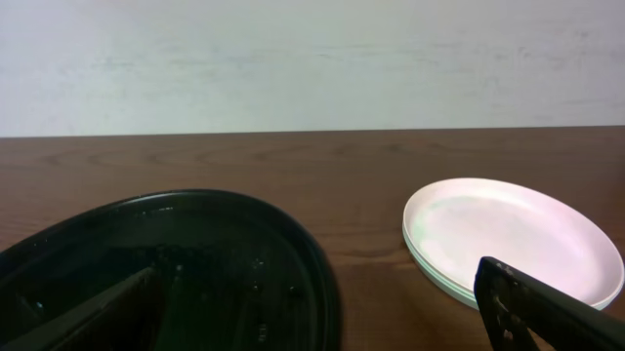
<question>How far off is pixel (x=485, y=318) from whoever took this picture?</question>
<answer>9.1 centimetres</answer>
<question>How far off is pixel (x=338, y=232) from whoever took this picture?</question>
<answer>36.4 centimetres</answer>
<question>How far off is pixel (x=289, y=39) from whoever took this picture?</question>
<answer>52.7 centimetres</answer>
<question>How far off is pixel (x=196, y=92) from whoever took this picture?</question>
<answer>58.3 centimetres</answer>
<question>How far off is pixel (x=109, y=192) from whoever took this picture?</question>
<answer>46.1 centimetres</answer>
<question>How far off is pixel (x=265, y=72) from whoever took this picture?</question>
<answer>55.8 centimetres</answer>
